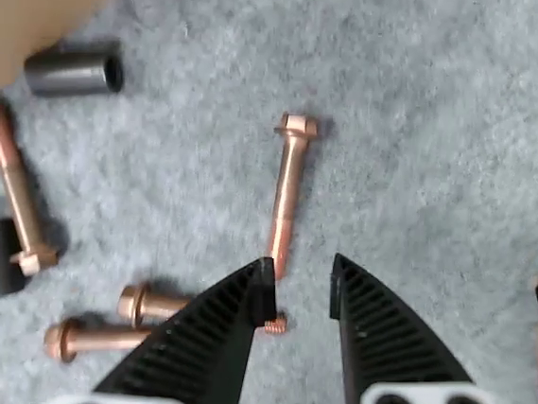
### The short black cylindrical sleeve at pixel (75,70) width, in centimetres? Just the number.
1.8

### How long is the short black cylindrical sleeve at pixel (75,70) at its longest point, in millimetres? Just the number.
41

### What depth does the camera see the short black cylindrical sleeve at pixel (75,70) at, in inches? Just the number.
7.4

